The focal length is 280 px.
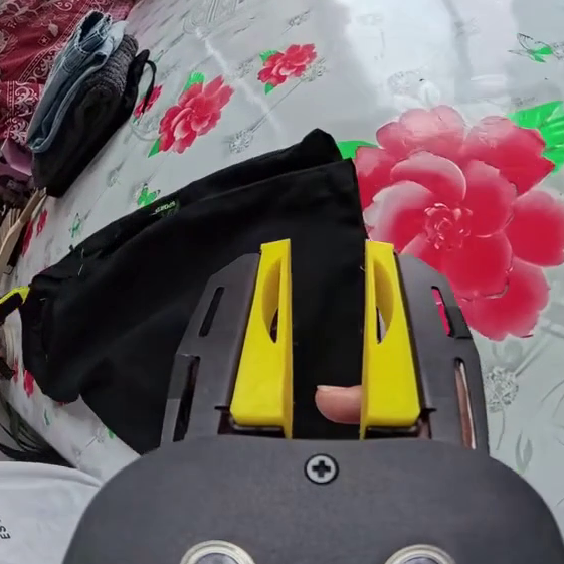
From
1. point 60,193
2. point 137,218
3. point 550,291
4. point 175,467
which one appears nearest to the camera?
point 175,467

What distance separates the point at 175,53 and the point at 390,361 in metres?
0.656

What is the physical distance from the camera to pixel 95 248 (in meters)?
0.379

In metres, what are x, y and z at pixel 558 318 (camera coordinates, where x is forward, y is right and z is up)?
(0.130, 0.183, -0.031)

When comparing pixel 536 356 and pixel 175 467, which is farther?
pixel 536 356

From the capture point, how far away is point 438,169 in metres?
0.184

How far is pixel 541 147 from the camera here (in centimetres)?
14.1

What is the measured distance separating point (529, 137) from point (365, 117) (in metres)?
0.146

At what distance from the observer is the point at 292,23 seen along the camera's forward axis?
29.4 centimetres

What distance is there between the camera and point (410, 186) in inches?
7.62

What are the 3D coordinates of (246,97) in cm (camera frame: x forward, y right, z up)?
(30.1, -4.9, 22.6)

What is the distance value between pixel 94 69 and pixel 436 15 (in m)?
0.568

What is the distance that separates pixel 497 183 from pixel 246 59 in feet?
1.178

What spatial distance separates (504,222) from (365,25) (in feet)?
0.932

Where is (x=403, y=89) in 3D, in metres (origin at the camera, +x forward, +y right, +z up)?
(0.205, 0.111, 0.177)

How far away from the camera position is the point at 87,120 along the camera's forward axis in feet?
1.414

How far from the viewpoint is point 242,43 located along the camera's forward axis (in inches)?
13.12

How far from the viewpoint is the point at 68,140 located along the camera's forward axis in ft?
1.471

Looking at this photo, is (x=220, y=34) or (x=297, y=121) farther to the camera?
(x=220, y=34)

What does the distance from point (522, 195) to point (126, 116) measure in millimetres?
635

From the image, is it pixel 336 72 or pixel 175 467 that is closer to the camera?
pixel 175 467

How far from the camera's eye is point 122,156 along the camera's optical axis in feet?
1.405

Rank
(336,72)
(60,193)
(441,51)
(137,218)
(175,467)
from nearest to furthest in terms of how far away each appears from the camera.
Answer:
(175,467)
(441,51)
(336,72)
(137,218)
(60,193)
